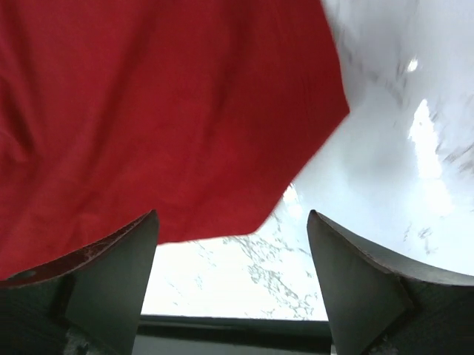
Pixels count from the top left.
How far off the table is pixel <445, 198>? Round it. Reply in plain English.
It's 0 inches up.
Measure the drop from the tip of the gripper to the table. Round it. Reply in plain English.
The drop is 2 inches.
